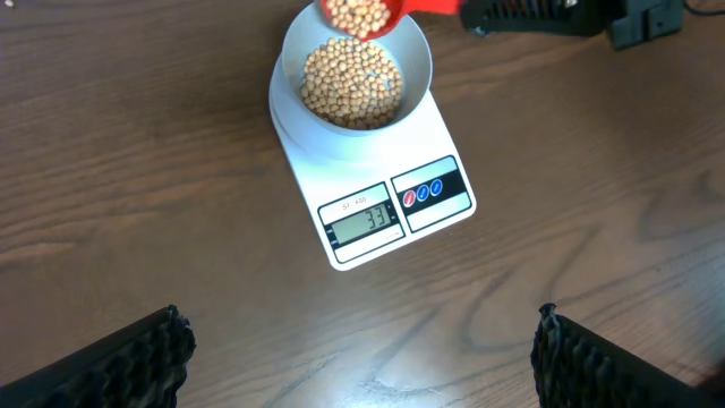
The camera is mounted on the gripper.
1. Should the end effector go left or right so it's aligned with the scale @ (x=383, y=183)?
right
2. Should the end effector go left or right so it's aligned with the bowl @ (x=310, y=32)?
left
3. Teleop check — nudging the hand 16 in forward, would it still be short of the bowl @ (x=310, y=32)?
no
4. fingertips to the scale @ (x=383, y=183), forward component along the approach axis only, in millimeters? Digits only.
245
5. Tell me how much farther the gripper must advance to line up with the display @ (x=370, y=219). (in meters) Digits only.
0.228
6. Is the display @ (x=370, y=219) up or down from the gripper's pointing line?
down
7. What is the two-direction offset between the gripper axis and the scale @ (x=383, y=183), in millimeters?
16 right and 61 down
